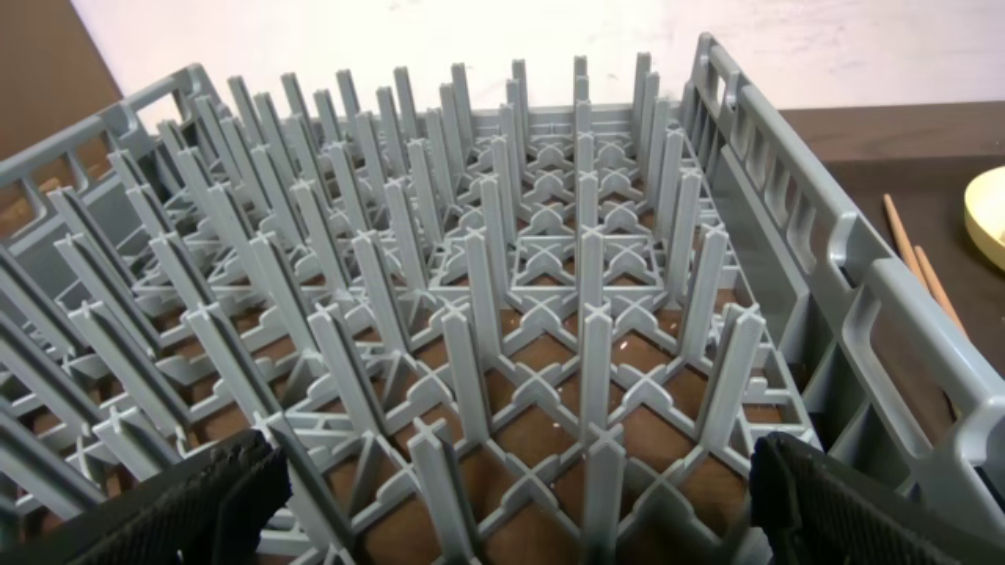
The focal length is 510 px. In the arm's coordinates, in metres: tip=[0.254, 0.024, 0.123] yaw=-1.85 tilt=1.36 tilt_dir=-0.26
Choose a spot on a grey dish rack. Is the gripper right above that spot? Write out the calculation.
Grey dish rack: at (442, 244)
Going straight down, the gripper lands: below the picture
Gap right in the picture ≈ -0.055 m
Gap up in the picture ≈ 0.245 m
Picture right, in the arm's axes = (cos(yaw), sin(yaw)) = (cos(-1.85), sin(-1.85)) = (-0.276, -0.961)
Picture up, in the arm's axes = (-sin(yaw), cos(yaw)) = (0.961, -0.276)
Move = gap right × picture right + gap up × picture up = -0.055 × (-0.276, -0.961) + 0.245 × (0.961, -0.276) = (0.251, -0.015) m
New position = tip + move = (0.254, 0.024) + (0.251, -0.015) = (0.505, 0.009) m
Length of the move = √(0.251² + (-0.015)²) = 0.251 m
Lined up (within 0.02 m)? 0.251 ≥ 0.02, so no
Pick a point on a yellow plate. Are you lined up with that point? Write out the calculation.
Yellow plate: at (982, 233)
Going straight down, the gripper lands: below the picture
Gap right in the picture ≈ 0.298 m
Gap up in the picture ≈ 0.223 m
Picture right, in the arm's axes = (cos(yaw), sin(yaw)) = (cos(-1.85), sin(-1.85)) = (-0.276, -0.961)
Picture up, in the arm's axes = (-sin(yaw), cos(yaw)) = (0.961, -0.276)
Move = gap right × picture right + gap up × picture up = 0.298 × (-0.276, -0.961) + 0.223 × (0.961, -0.276) = (0.132, -0.348) m
New position = tip + move = (0.254, 0.024) + (0.132, -0.348) = (0.386, -0.324) m
Length of the move = √(0.132² + (-0.348)²) = 0.372 m
Lined up (within 0.02 m)? 0.372 ≥ 0.02, so no
